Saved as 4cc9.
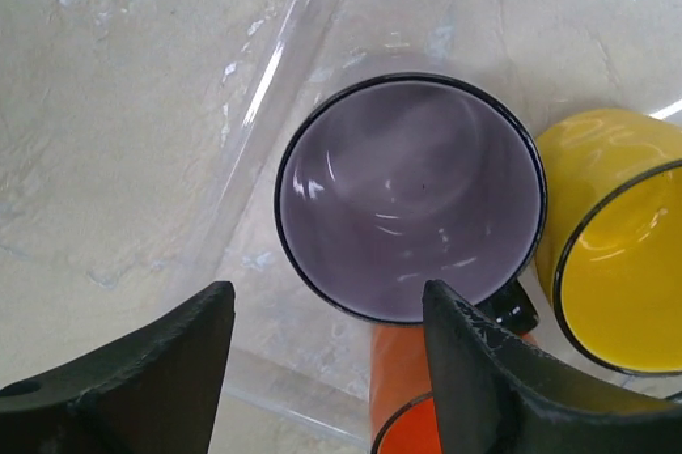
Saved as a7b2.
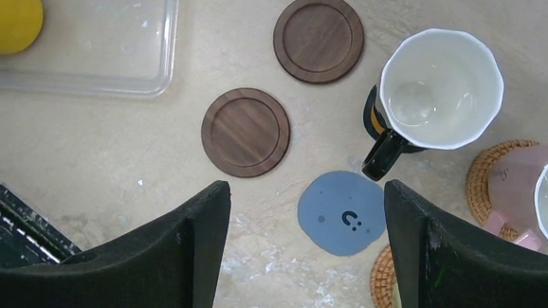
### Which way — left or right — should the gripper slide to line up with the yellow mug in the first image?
right

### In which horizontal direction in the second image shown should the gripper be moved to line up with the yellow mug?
left

